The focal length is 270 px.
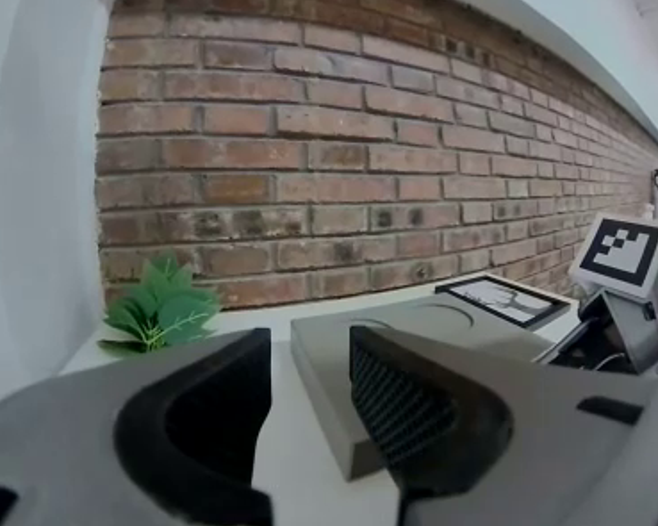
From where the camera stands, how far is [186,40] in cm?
30.8

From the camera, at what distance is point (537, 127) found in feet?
2.14

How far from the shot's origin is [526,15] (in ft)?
1.38

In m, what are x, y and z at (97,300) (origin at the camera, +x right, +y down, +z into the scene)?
(-0.359, 0.078, 0.347)

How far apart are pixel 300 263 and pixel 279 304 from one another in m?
0.08

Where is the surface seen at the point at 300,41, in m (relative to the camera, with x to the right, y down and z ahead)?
(-0.046, -0.393, 0.375)

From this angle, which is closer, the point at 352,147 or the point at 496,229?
the point at 352,147

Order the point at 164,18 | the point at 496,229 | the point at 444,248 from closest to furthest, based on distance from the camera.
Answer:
1. the point at 164,18
2. the point at 444,248
3. the point at 496,229

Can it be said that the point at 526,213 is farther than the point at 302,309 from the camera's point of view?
Yes

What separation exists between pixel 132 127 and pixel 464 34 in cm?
78.3

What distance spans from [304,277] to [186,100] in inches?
14.28

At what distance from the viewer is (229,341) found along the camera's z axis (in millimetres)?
93

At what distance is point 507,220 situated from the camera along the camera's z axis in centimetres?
66.0

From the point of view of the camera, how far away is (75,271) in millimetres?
291

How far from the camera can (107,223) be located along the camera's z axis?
345mm

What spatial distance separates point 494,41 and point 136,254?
1.00 m

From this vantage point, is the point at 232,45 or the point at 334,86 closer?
the point at 232,45

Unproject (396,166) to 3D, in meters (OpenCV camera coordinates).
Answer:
(0.137, -0.186, 0.500)

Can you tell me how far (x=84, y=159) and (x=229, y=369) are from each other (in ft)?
1.40

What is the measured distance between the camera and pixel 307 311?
0.47 meters

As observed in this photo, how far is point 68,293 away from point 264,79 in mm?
446

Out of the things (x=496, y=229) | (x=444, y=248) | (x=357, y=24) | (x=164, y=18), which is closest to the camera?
(x=164, y=18)

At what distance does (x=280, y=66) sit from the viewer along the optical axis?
1.231 feet
